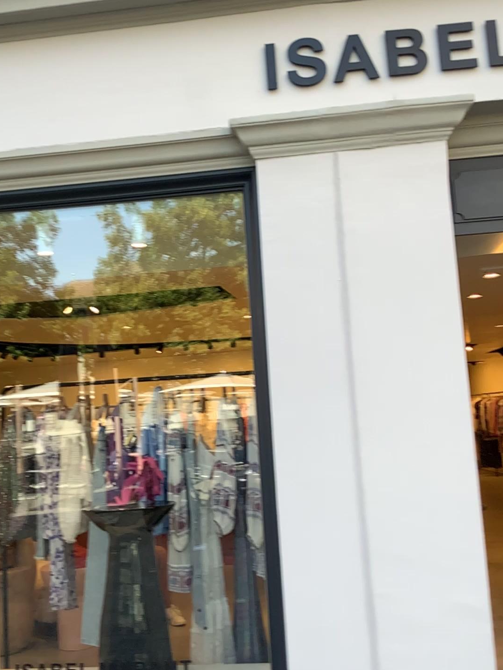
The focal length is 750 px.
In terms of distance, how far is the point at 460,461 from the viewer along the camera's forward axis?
266 cm

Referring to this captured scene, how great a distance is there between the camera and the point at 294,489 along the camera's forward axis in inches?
106

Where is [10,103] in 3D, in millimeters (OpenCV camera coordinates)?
(-967, -931, 2949)

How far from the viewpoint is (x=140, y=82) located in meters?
2.91

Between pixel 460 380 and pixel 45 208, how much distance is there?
178cm

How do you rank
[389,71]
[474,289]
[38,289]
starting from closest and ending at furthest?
[389,71], [38,289], [474,289]

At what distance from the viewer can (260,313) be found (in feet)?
9.35

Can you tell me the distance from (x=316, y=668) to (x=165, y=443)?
1533 millimetres

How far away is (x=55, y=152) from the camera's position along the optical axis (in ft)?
9.57

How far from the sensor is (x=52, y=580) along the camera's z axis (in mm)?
3747

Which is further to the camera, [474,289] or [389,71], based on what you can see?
[474,289]

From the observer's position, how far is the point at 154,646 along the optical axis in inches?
123

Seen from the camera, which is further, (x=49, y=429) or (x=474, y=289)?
(x=474, y=289)

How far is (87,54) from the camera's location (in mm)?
2946

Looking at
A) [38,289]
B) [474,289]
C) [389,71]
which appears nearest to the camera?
[389,71]

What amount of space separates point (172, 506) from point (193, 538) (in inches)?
7.6

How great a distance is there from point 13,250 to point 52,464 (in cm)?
123

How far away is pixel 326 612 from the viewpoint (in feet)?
8.62

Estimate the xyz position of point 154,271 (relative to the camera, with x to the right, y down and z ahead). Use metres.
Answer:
(-0.51, -0.33, 3.90)

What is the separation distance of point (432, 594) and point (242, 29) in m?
2.20

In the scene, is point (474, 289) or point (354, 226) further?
point (474, 289)

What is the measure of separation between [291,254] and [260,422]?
0.64m

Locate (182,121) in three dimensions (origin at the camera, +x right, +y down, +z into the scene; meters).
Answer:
(-0.27, -0.83, 2.87)
